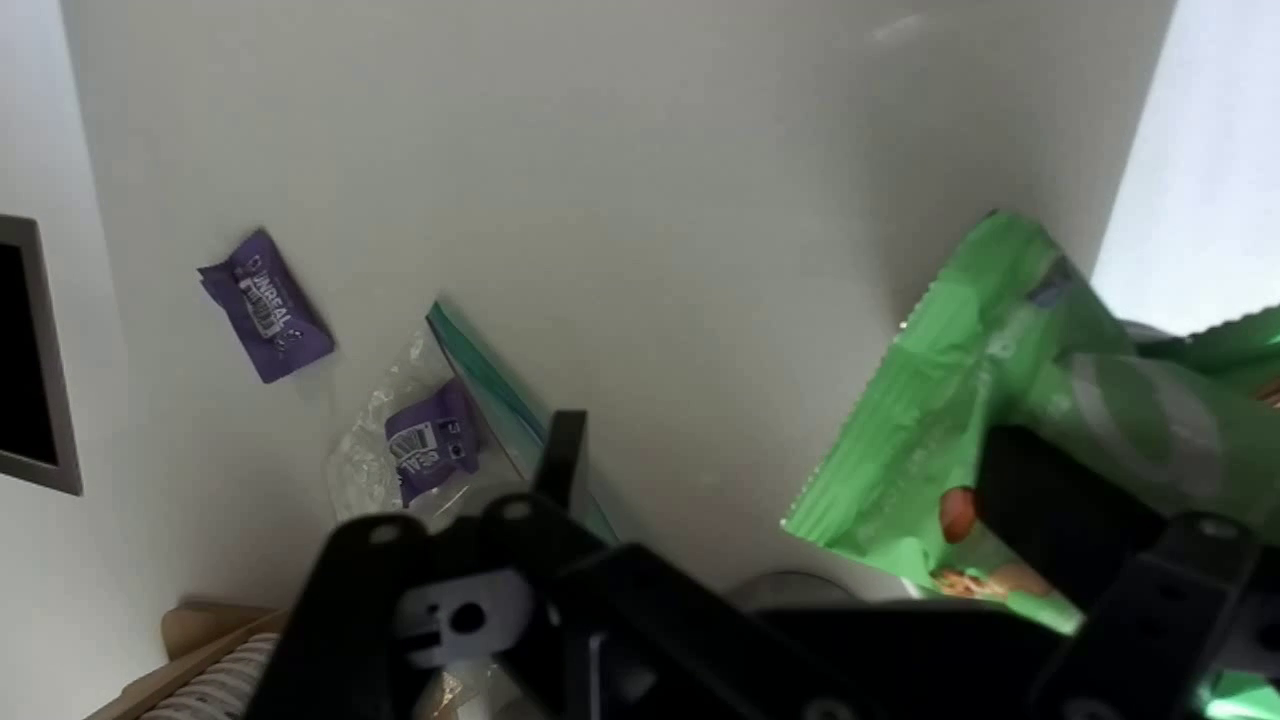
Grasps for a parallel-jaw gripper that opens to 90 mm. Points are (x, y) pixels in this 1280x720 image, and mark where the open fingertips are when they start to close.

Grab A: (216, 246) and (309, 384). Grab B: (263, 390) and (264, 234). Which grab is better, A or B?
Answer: A

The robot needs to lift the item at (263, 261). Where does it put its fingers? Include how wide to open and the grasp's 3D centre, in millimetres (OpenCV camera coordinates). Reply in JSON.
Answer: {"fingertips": [[218, 245], [309, 384]], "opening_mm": 89, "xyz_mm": [-207, -26, 398]}

